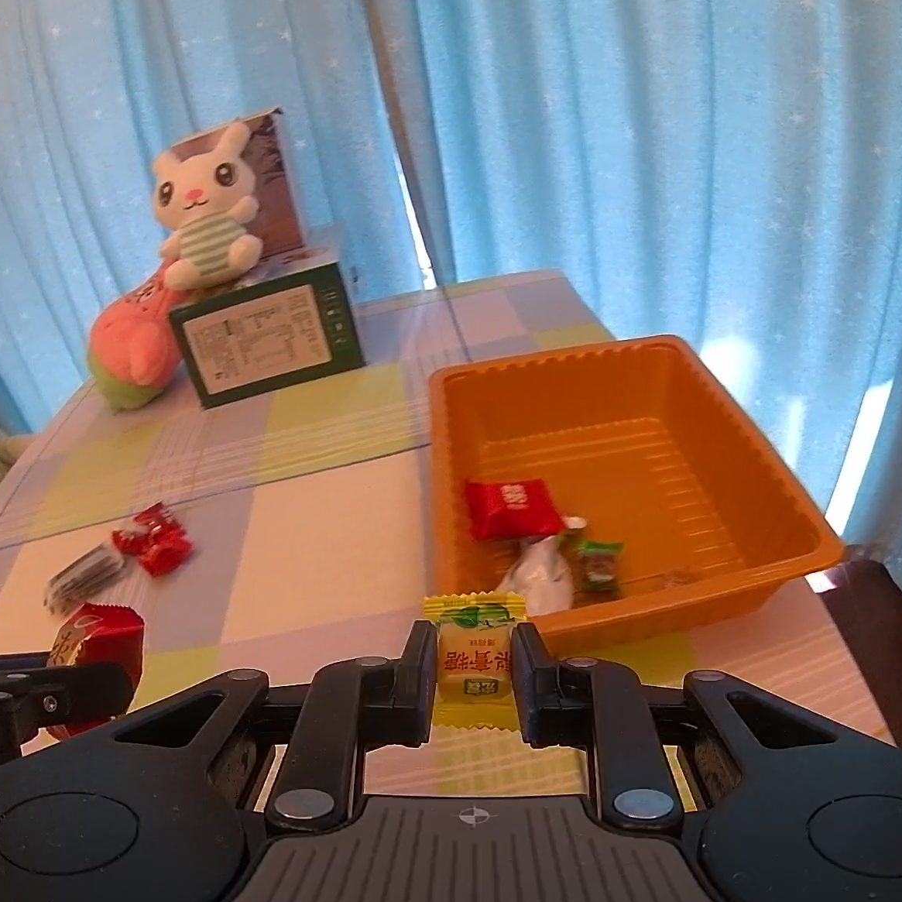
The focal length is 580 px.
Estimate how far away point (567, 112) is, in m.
0.677
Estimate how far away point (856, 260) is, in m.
0.688
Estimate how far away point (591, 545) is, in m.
0.362
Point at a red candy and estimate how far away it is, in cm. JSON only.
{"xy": [515, 509], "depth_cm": 36.7}
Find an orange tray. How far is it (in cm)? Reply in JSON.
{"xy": [636, 440], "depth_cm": 46.2}
